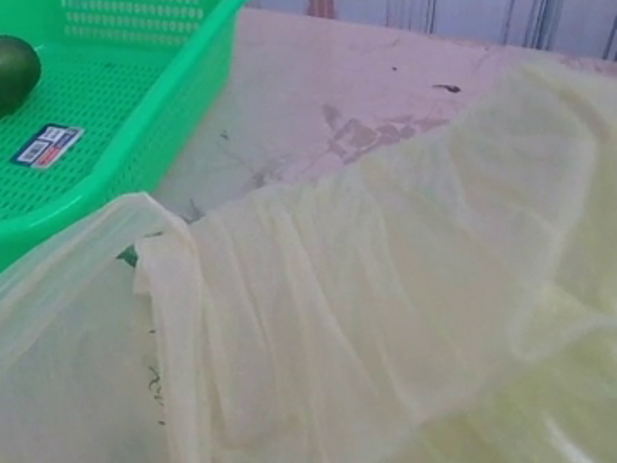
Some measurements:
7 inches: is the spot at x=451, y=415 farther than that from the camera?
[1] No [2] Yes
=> 1
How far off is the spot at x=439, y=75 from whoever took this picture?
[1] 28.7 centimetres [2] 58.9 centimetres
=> 2
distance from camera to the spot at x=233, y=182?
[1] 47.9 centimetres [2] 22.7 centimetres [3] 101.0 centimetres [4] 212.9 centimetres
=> 1
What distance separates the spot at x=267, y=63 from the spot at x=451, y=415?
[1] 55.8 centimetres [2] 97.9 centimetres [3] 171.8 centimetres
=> 1
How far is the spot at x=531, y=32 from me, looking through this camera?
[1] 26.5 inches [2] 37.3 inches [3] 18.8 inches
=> 1
